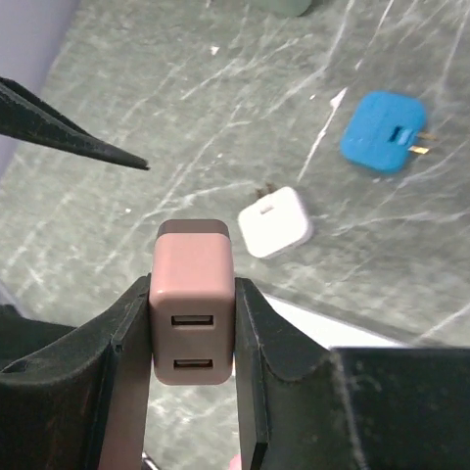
Q1. Which way across the photo must the brown USB adapter at [193, 273] be dragged so that it reaches the white adapter at [274, 222]? Answer right or left.
A1. Right

Q2. If the robot picked up the white adapter at [274, 222], which horizontal direction would it need to carry it to reach the blue two-pin plug?
A2. Right

Q3. Taking the blue two-pin plug as the reference, is the brown USB adapter at [193, 273] closer or farther from the camera's point of view?
A3. Closer

Q4. camera-relative depth of the brown USB adapter at [193, 273] versus the white adapter at [274, 222]: farther or closer?
A4. Closer

Q5. With the gripper fingers opening to 0.1 m, is the white adapter at [274, 222] narrow enough to fit between them?
A5. Yes

Q6. In the image, going from the brown USB adapter at [193, 273] to the blue two-pin plug, is the direction up or down?
A6. Up

Q7. which way does the blue two-pin plug move in the image to get to the white adapter at [274, 222], up or down?
A7. Down

